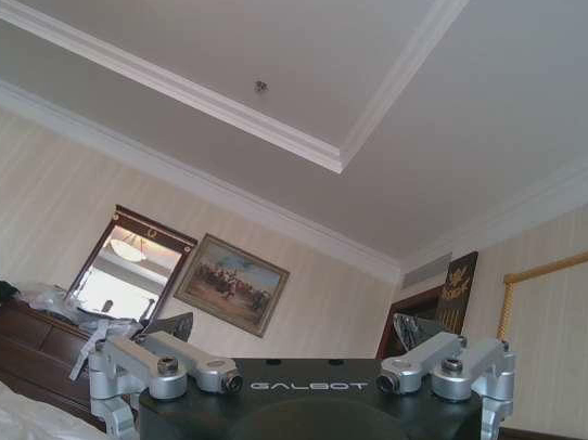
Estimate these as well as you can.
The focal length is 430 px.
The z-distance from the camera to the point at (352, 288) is 387.3 cm.
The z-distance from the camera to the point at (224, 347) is 342.7 cm.
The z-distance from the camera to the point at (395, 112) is 241.3 cm.
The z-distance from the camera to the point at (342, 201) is 343.4 cm.
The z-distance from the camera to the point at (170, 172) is 383.5 cm.
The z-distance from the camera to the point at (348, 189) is 325.7 cm.
